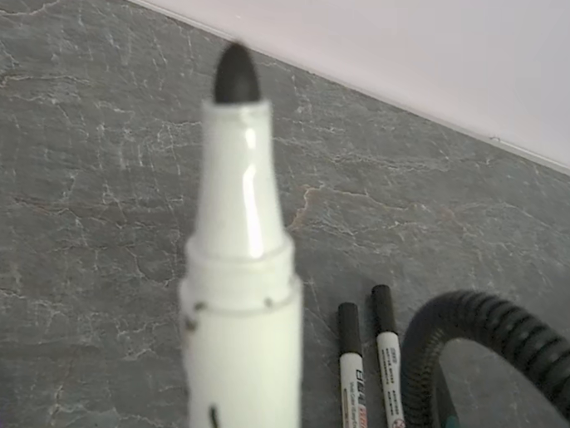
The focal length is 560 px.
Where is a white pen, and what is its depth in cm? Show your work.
Location: (241, 285)
Opposite edges: (187, 378), (300, 378)
Apparent size = 300 - 187 = 113 px
Physical size ≈ 1.2 cm
Distance = focal length * physical size / apparent size = 560 * 1.2 / 113 = 5.9 cm
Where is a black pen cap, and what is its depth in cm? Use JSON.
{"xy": [346, 309], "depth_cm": 37.2}
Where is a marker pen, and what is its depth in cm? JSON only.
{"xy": [351, 365], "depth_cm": 34.8}
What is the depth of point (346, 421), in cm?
33.0
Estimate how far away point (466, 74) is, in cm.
54.8
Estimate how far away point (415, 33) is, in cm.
51.8
